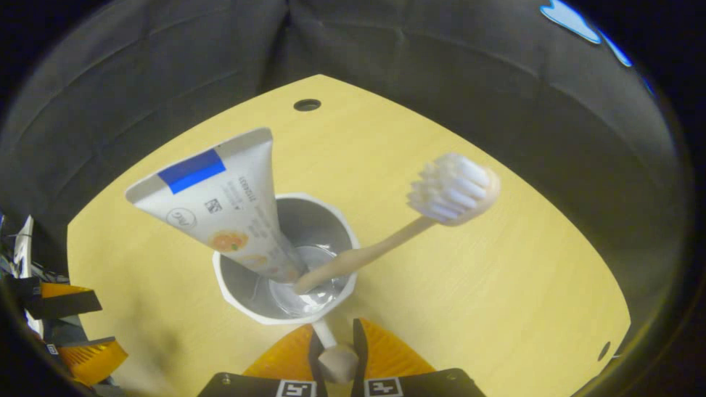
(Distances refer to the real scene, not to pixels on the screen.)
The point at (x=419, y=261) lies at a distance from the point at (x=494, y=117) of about 39.4 cm.
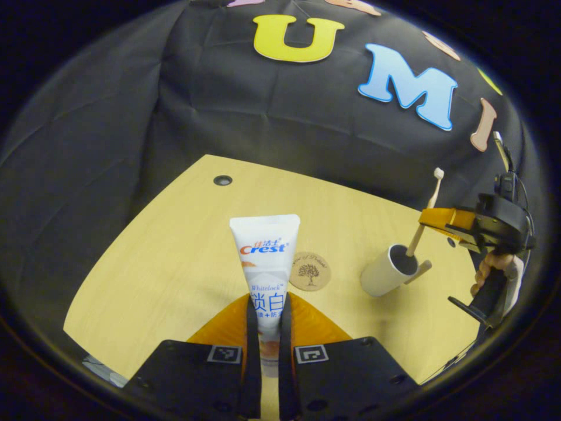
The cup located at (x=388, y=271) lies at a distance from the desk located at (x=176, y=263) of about 42.2 cm.
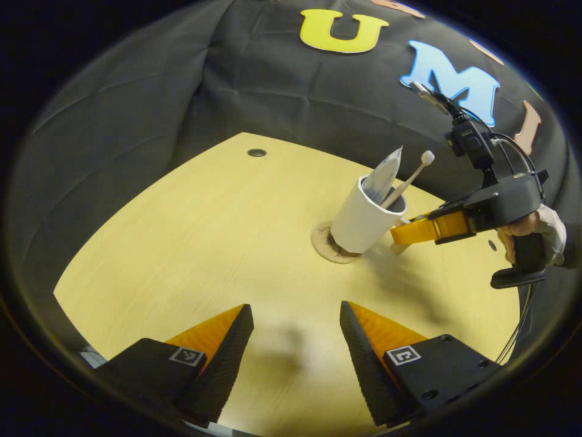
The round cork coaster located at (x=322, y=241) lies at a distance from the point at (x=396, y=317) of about 21.3 cm.
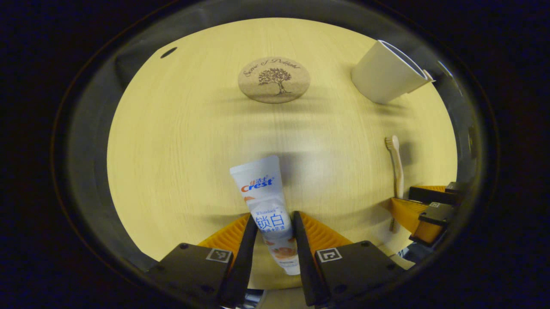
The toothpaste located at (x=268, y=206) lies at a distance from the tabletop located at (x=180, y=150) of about 13.5 cm.
